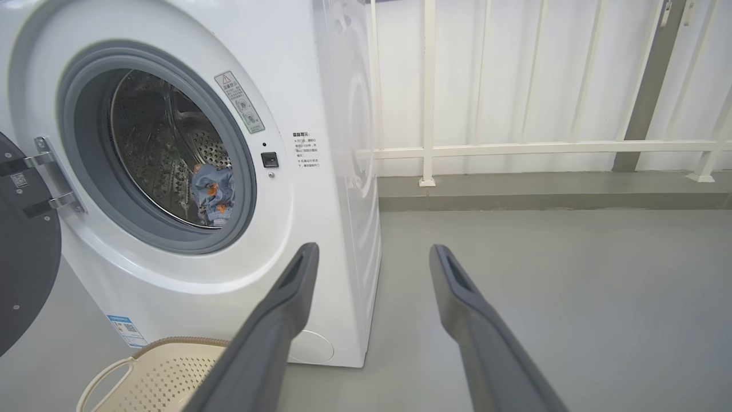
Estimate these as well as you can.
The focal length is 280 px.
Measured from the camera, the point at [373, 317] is 0.683 m away.
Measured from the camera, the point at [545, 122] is 1.098 m away.
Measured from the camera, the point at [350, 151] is 0.451 m away.
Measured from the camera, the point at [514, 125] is 1.107 m away.
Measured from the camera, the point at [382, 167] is 1.238 m away.
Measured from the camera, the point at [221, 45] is 0.322 m away.
